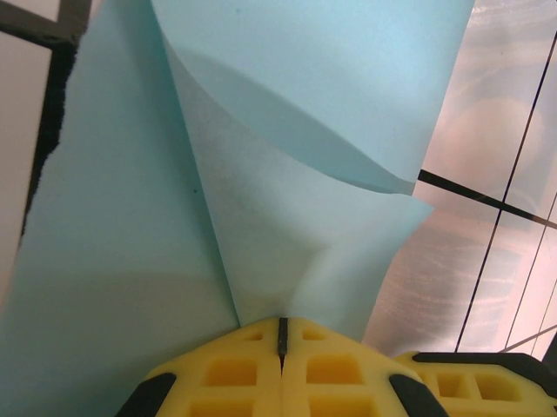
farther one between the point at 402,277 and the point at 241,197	the point at 402,277
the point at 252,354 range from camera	7.1 centimeters
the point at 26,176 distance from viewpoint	5.2 centimeters
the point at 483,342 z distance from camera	21.7 centimeters
